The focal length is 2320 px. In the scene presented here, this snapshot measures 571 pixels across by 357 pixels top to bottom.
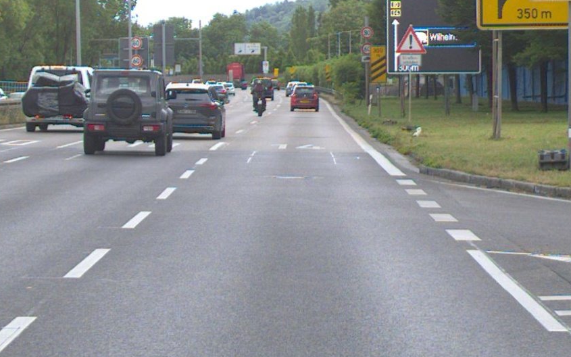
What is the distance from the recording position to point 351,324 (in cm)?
1457

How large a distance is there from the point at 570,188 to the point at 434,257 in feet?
38.4

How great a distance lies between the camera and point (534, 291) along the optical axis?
16.8 metres

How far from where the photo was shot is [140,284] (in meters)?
17.1

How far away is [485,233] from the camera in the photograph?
75.6 feet

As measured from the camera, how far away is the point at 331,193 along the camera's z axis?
3014 cm

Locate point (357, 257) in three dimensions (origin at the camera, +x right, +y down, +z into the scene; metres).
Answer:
(0.60, 0.67, 19.62)

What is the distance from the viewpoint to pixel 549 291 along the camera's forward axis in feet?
55.4

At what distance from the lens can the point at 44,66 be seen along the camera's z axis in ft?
211

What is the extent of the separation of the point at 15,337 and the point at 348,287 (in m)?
4.01

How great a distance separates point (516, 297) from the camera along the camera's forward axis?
54.0ft

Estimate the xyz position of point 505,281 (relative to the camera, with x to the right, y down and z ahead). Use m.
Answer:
(1.68, 0.78, 17.65)

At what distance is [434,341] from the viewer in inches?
542

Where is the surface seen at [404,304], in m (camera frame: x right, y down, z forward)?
(0.81, 0.85, 15.80)
